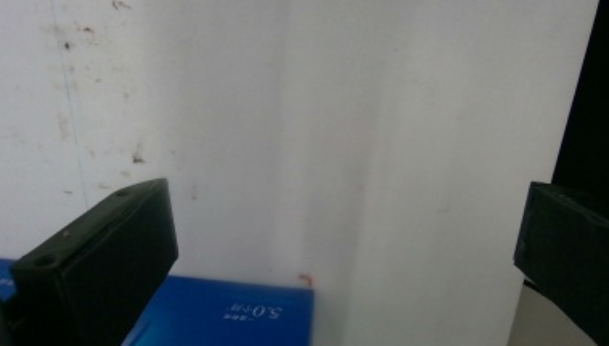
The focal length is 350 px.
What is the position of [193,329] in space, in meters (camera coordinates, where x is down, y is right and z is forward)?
(0.088, -0.063, 0.196)

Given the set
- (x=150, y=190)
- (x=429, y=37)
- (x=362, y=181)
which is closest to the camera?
(x=150, y=190)

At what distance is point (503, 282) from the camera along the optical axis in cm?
22.8

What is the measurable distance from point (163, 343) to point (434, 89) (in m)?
0.204

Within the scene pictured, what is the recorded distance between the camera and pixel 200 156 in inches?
8.64

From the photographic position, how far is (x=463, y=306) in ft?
0.771

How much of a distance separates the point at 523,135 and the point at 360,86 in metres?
0.099

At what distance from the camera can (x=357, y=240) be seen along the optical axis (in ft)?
0.745

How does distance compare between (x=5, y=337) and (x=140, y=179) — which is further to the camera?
(x=140, y=179)

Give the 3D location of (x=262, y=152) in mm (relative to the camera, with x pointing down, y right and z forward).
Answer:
(-13, -26, 215)

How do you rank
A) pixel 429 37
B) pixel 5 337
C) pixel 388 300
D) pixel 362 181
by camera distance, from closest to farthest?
pixel 5 337
pixel 429 37
pixel 362 181
pixel 388 300

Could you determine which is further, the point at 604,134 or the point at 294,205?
the point at 604,134

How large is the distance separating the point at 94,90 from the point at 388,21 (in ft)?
0.584

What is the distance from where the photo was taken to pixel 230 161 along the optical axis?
0.219m

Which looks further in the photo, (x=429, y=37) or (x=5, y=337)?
(x=429, y=37)

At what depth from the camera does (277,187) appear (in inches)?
8.70

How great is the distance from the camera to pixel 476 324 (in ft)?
0.782

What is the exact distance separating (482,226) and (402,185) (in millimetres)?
59

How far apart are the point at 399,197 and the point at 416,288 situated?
6.8cm

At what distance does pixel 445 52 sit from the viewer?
19.1cm

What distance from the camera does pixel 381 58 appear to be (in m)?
0.195

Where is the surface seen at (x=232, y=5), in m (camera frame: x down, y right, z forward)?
(-0.092, -0.040, 0.194)

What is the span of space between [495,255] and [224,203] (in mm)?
180
